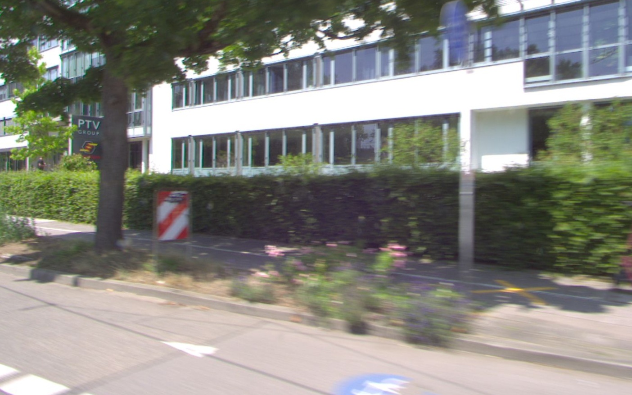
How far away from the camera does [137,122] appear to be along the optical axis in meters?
28.4

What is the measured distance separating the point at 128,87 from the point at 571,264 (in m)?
7.67

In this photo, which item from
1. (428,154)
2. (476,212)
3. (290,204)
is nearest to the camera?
(476,212)

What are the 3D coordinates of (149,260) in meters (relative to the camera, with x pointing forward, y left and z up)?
(7.61, 2.75, -0.99)

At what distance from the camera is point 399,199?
859 centimetres

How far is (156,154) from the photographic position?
27727 mm

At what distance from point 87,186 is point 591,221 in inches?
624

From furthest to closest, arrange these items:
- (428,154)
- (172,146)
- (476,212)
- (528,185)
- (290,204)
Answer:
1. (172,146)
2. (428,154)
3. (290,204)
4. (476,212)
5. (528,185)

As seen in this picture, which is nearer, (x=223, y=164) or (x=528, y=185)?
(x=528, y=185)

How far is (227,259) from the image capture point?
8.75 metres

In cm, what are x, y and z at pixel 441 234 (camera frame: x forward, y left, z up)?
(815, -236, -66)

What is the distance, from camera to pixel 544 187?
6.91 metres

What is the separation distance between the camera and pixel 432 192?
8.17 metres

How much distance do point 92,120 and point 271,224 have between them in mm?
23546

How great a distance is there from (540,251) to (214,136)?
2003 centimetres

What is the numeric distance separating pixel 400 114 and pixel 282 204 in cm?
869

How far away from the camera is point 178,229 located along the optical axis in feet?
24.4

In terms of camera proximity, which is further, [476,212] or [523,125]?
[523,125]

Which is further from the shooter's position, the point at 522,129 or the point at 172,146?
the point at 172,146

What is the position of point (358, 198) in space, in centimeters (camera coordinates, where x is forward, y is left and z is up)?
(909, -89, -2)

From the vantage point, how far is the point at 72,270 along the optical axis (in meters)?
7.73

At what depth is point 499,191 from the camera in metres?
7.32

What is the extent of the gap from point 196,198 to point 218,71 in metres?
4.62
